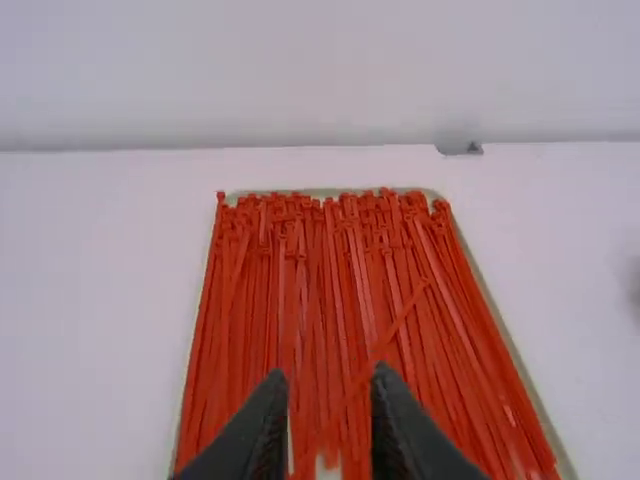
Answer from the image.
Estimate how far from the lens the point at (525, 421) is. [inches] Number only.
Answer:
11.0
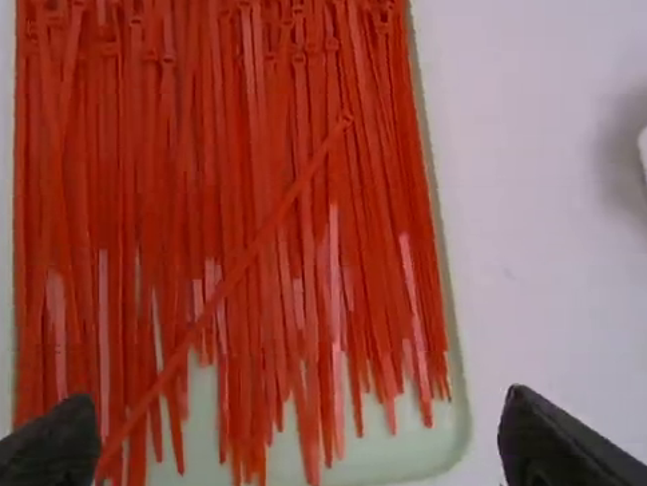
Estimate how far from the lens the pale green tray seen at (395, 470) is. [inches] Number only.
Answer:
12.7
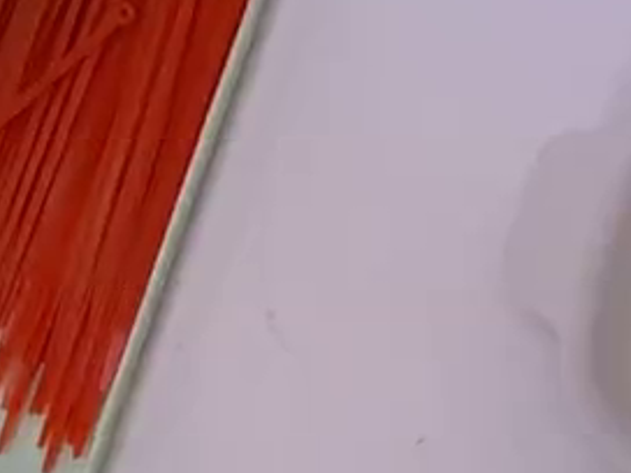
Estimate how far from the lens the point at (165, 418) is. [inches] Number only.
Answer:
14.4
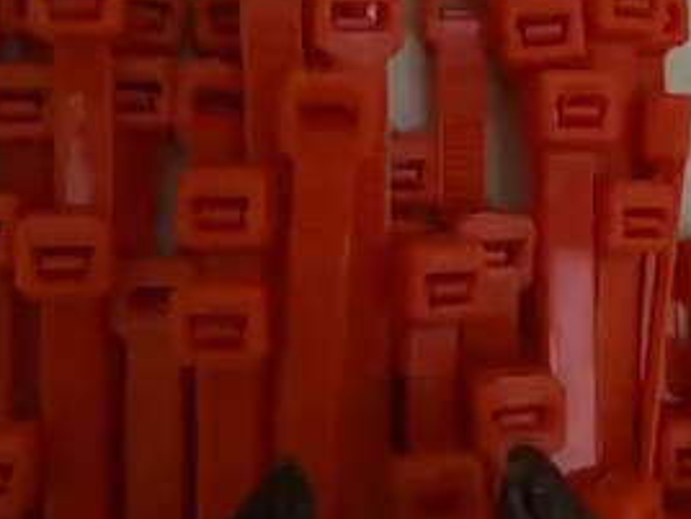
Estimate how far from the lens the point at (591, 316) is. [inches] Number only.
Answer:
4.3
